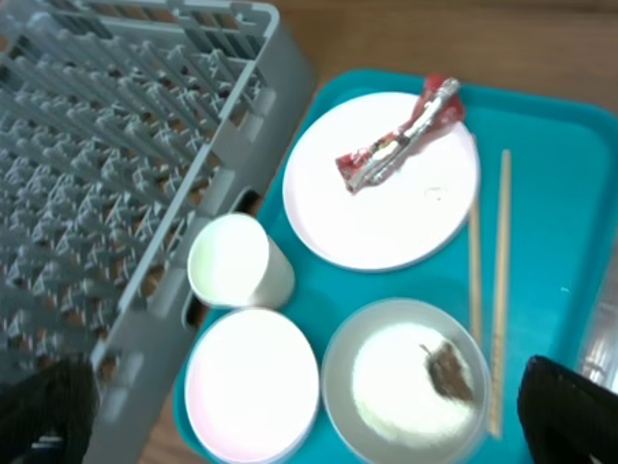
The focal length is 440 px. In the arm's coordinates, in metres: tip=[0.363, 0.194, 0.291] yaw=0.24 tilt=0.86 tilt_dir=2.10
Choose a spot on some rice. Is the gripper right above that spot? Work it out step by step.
Rice: pixel (416, 418)
Spot straight below the gripper: (421, 392)
Gap right in the picture: about -0.006 m
Gap up in the picture: about -0.019 m
Picture right, in the arm's axes = (cos(yaw), sin(yaw)) = (cos(0.24), sin(0.24)) = (0.971, 0.238)
Picture up, in the arm's axes = (-sin(yaw), cos(yaw)) = (-0.238, 0.971)
Move = gap right * picture right + gap up * picture up = -0.006 * (0.971, 0.238) + (-0.019) * (-0.238, 0.971) = (-0.001, -0.020) m
Goal = tip + move = (0.363, 0.194) + (-0.001, -0.020) = (0.362, 0.174) m
Distance to move = sqrt((-0.001)^2 + (-0.020)^2) = 0.02002 m
Lined up (within 0.02 m)? 0.02002 >= 0.02, so no
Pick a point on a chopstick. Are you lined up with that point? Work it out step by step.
Chopstick: pixel (502, 254)
Spot straight below the gripper: (421, 392)
Gap right in the picture: about 0.075 m
Gap up in the picture: about 0.107 m
Picture right, in the arm's axes = (cos(yaw), sin(yaw)) = (cos(0.24), sin(0.24)) = (0.971, 0.238)
Picture up, in the arm's axes = (-sin(yaw), cos(yaw)) = (-0.238, 0.971)
Move = gap right * picture right + gap up * picture up = 0.075 * (0.971, 0.238) + 0.107 * (-0.238, 0.971) = (0.047, 0.122) m
Goal = tip + move = (0.363, 0.194) + (0.047, 0.122) = (0.410, 0.316) m
Distance to move = sqrt(0.047^2 + 0.122^2) = 0.131 m
Lined up (within 0.02 m)? 0.131 >= 0.02, so no
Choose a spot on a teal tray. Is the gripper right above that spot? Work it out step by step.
Teal tray: pixel (569, 142)
Spot straight below the gripper: (421, 392)
Gap right in the picture: about 0.144 m
Gap up in the picture: about 0.203 m
Picture right, in the arm's axes = (cos(yaw), sin(yaw)) = (cos(0.24), sin(0.24)) = (0.971, 0.238)
Picture up, in the arm's axes = (-sin(yaw), cos(yaw)) = (-0.238, 0.971)
Move = gap right * picture right + gap up * picture up = 0.144 * (0.971, 0.238) + 0.203 * (-0.238, 0.971) = (0.092, 0.231) m
Goal = tip + move = (0.363, 0.194) + (0.092, 0.231) = (0.455, 0.425) m
Distance to move = sqrt(0.092^2 + 0.231^2) = 0.249 m
Lined up (within 0.02 m)? 0.249 >= 0.02, so no
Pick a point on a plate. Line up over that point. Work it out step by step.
Plate: pixel (374, 229)
Spot straight below the gripper: (421, 392)
Gap right in the picture: about -0.031 m
Gap up in the picture: about 0.140 m
Picture right, in the arm's axes = (cos(yaw), sin(yaw)) = (cos(0.24), sin(0.24)) = (0.971, 0.238)
Picture up, in the arm's axes = (-sin(yaw), cos(yaw)) = (-0.238, 0.971)
Move = gap right * picture right + gap up * picture up = -0.031 * (0.971, 0.238) + 0.140 * (-0.238, 0.971) = (-0.063, 0.129) m
Goal = tip + move = (0.363, 0.194) + (-0.063, 0.129) = (0.300, 0.323) m
Distance to move = sqrt((-0.063)^2 + 0.129^2) = 0.144 m
Lined up before the move (within 0.02 m)? 0.144 >= 0.02, so no
